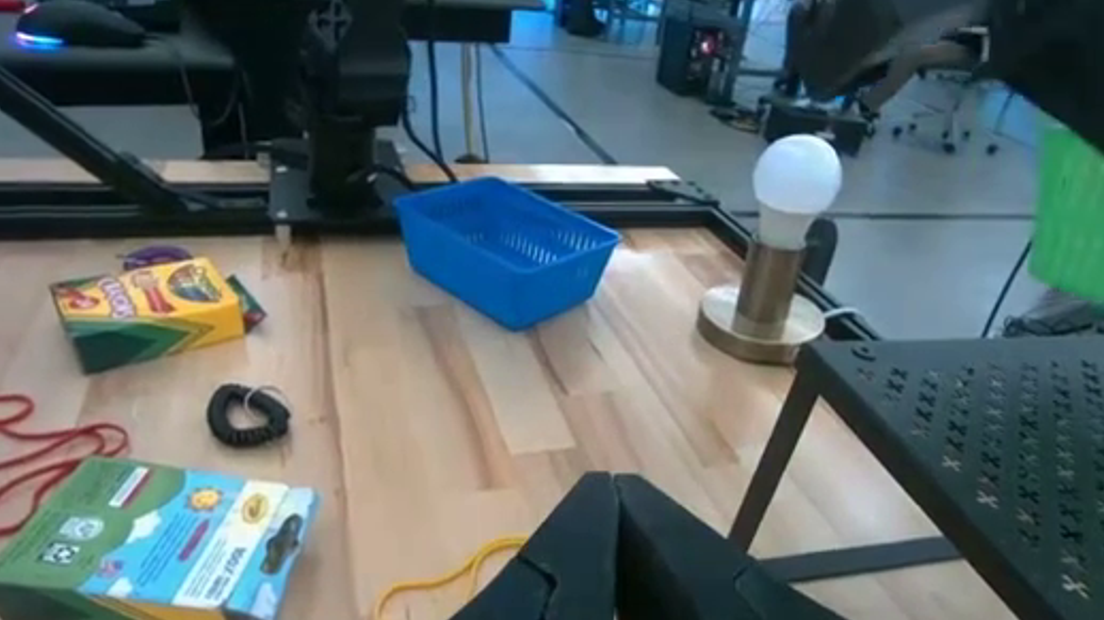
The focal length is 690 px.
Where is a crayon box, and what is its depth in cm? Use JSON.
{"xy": [148, 548], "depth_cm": 28.6}
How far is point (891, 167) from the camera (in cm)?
405.6
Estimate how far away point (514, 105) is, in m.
3.941
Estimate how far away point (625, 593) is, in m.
0.088
